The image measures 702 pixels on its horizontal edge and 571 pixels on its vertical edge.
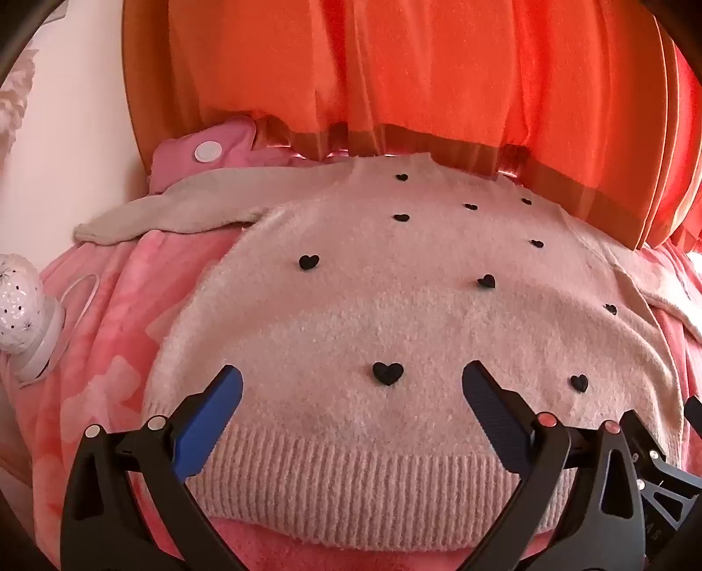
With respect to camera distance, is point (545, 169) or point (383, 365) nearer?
point (383, 365)

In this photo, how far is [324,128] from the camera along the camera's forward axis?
434 mm

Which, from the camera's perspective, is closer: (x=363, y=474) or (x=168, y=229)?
(x=363, y=474)

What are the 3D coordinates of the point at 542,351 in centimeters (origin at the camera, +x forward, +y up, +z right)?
(16.7, -5.0, 14.9)

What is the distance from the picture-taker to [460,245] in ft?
0.896

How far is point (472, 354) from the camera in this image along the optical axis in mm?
171

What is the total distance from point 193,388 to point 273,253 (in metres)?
0.155

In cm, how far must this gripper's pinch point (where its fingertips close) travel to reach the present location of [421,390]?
5.7

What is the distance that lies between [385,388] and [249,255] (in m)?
0.190

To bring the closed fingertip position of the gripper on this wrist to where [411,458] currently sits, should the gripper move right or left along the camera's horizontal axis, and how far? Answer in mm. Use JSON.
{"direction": "right", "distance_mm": 33}

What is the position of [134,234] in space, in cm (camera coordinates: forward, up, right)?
(30.8, 8.0, -33.2)

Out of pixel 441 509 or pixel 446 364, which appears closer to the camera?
pixel 441 509

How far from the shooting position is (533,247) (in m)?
0.274

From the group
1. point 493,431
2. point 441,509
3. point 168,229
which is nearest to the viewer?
point 493,431

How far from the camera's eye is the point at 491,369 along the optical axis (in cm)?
16.1

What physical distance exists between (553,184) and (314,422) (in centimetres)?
56.1

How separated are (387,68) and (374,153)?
0.546 ft

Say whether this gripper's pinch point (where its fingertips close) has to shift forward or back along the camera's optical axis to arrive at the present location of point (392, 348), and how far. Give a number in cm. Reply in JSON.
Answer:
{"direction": "forward", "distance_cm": 4.8}

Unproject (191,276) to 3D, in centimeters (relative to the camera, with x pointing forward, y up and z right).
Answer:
(24.4, 1.2, -16.5)

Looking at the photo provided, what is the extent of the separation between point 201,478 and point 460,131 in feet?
1.832

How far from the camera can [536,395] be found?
0.463 ft

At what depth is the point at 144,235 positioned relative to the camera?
0.999ft

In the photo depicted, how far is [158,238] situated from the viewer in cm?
30.1

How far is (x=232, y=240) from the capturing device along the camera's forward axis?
0.956ft

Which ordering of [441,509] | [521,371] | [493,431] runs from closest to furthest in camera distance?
[493,431], [441,509], [521,371]

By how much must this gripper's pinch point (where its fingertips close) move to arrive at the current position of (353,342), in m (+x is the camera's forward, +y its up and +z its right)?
(0.053, -0.003, 0.002)

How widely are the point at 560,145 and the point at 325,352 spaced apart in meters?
0.532
